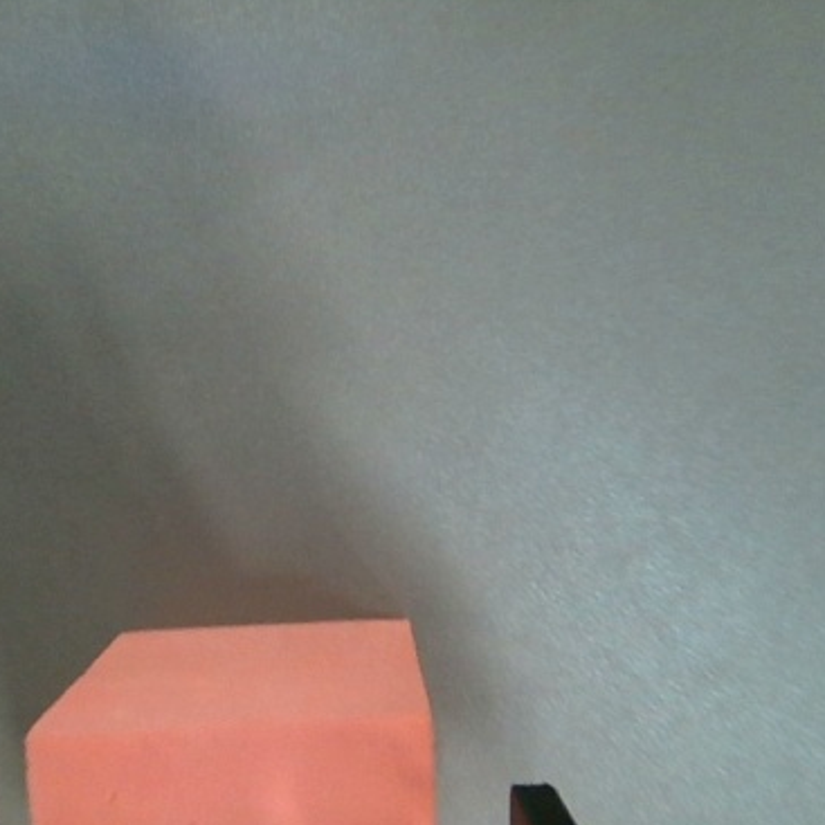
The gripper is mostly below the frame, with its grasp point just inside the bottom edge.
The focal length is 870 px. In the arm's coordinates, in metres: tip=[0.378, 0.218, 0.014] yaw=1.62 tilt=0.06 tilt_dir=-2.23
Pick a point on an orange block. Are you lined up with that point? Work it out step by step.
Orange block: pixel (234, 805)
Spot straight below the gripper: (255, 799)
Error right in the image ≈ 0.002 m
Error up in the image ≈ 0.015 m
Image right, in the arm's axes = (cos(yaw), sin(yaw)) = (cos(1.62), sin(1.62)) = (-0.049, 0.999)
Image up, in the arm's axes = (-sin(yaw), cos(yaw)) = (-0.999, -0.049)
Move = error right × image right + error up × image up = 0.002 × (-0.049, 0.999) + 0.015 × (-0.999, -0.049) = (-0.015, 0.001) m
Goal = tip + move = (0.378, 0.218) + (-0.015, 0.001) = (0.363, 0.219) m
Distance to move = √((-0.015)² + 0.001²) = 0.015 m
Lined up (within 0.02 m)? 0.015 < 0.02, so yes
